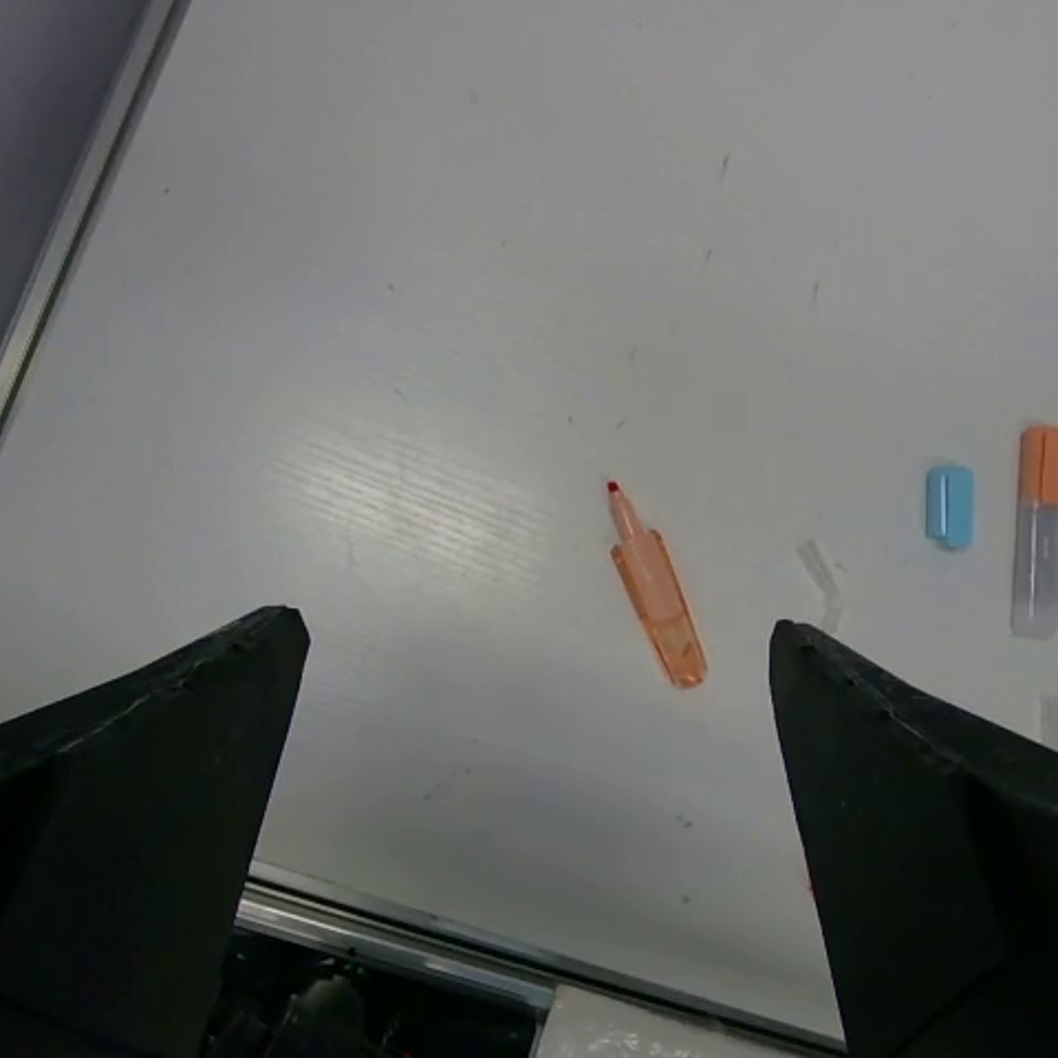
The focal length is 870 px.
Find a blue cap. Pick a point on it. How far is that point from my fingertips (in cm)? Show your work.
Where the fingertips would meet: pixel (531, 634), depth ≈ 14.9 cm
Blue cap: pixel (951, 483), depth ≈ 47.1 cm
Ahead = object depth - fingertip depth = 47.1 - 14.9 = 32.2 cm
Right of the fingertips ≈ 21.6 cm
Down from the fingertips ≈ -4.6 cm
Straight-line distance = sqrt(ahead^2 + right^2 + down^2) = sqrt(32.2^2 + 21.6^2 + (-4.6)^2) = 39.0 cm
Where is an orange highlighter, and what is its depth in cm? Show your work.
Position in the image: (642, 560)
Edge pixels: (611, 481), (692, 686)
Size in the image = sqrt((692 - 611)^2 + (686 - 481)^2) = 220 px
Actual size ≈ 11.6 cm
Distance = focal length * actual size / size in the image = 870 * 11.6 / 220 = 45.9 cm
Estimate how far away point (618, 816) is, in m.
0.451
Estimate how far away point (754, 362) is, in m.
0.476
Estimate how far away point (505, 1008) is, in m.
0.434
